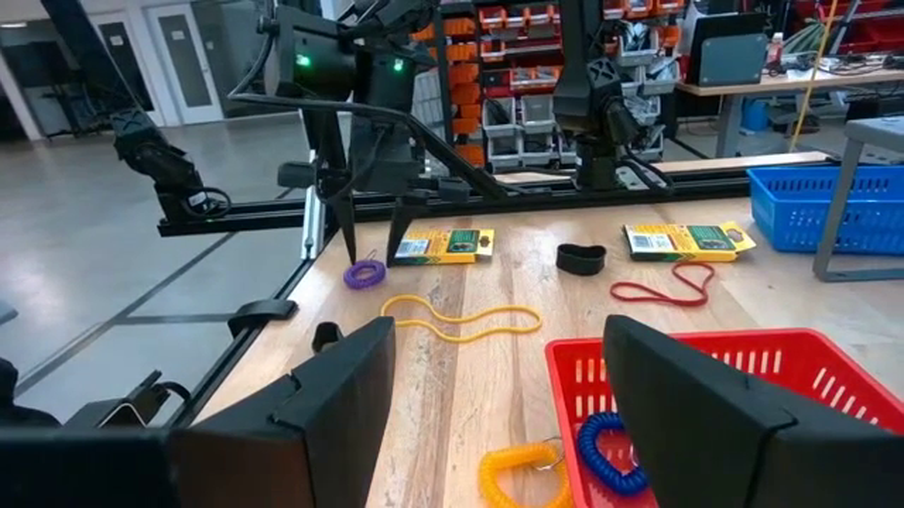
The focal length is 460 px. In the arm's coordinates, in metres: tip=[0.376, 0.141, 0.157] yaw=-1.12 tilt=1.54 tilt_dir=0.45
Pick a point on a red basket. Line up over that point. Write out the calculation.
Red basket: at (793, 357)
Where the gripper would land: below the image
Error right in the image ≈ 0.169 m
Error up in the image ≈ 0.122 m
Image right, in the arm's axes = (cos(yaw), sin(yaw)) = (cos(-1.12), sin(-1.12)) = (0.436, -0.900)
Image up, in the arm's axes = (-sin(yaw), cos(yaw)) = (0.900, 0.436)
Move = error right × image right + error up × image up = 0.169 × (0.436, -0.900) + 0.122 × (0.900, 0.436) = (0.183, -0.099) m
New position = tip + move = (0.376, 0.141) + (0.183, -0.099) = (0.559, 0.042) m
Distance to move = √(0.183² + (-0.099)²) = 0.208 m
Lined up already (within 0.02 m)? 0.208 ≥ 0.02, so no
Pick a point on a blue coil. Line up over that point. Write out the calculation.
Blue coil: at (629, 484)
Where the gripper would land: below the image
Error right in the image ≈ 0.060 m
Error up in the image ≈ 0.076 m
Image right, in the arm's axes = (cos(yaw), sin(yaw)) = (cos(-1.12), sin(-1.12)) = (0.436, -0.900)
Image up, in the arm's axes = (-sin(yaw), cos(yaw)) = (0.900, 0.436)
Move = error right × image right + error up × image up = 0.060 × (0.436, -0.900) + 0.076 × (0.900, 0.436) = (0.095, -0.021) m
New position = tip + move = (0.376, 0.141) + (0.095, -0.021) = (0.471, 0.120) m
Distance to move = √(0.095² + (-0.021)²) = 0.097 m
Lined up already (within 0.02 m)? 0.097 ≥ 0.02, so no
